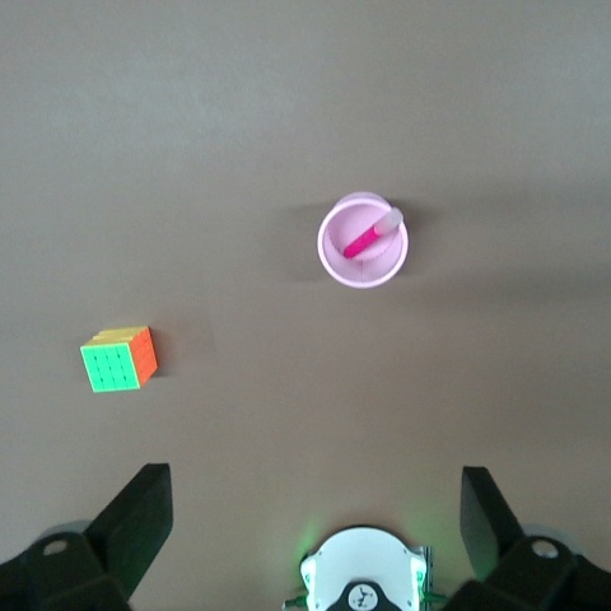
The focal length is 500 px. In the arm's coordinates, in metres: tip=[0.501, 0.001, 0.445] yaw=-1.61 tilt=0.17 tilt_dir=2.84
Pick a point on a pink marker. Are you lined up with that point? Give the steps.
Pink marker: pixel (390, 222)
Spot straight below the gripper: (352, 283)
Offset right in the image ~ 0.038 m
Offset up in the image ~ 0.063 m
Image right, in the arm's axes = (cos(yaw), sin(yaw)) = (cos(-1.61), sin(-1.61)) = (-0.039, -0.999)
Image up, in the arm's axes = (-sin(yaw), cos(yaw)) = (0.999, -0.039)
Move = offset right * image right + offset up * image up = 0.038 * (-0.039, -0.999) + 0.063 * (0.999, -0.039) = (0.061, -0.040) m
Goal = tip + move = (0.501, 0.001) + (0.061, -0.040) = (0.562, -0.039) m
Length of the move = sqrt(0.061**2 + (-0.040)**2) = 0.073 m
Lined up (within 0.02 m)? 0.073 >= 0.02, so no
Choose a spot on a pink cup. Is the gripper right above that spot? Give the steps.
Pink cup: pixel (378, 257)
Spot straight below the gripper: (352, 283)
Offset right in the image ~ 0.028 m
Offset up in the image ~ 0.015 m
Image right, in the arm's axes = (cos(yaw), sin(yaw)) = (cos(-1.61), sin(-1.61)) = (-0.039, -0.999)
Image up, in the arm's axes = (-sin(yaw), cos(yaw)) = (0.999, -0.039)
Move = offset right * image right + offset up * image up = 0.028 * (-0.039, -0.999) + 0.015 * (0.999, -0.039) = (0.014, -0.029) m
Goal = tip + move = (0.501, 0.001) + (0.014, -0.029) = (0.515, -0.028) m
Length of the move = sqrt(0.014**2 + (-0.029)**2) = 0.032 m
Lined up (within 0.02 m)? 0.032 >= 0.02, so no
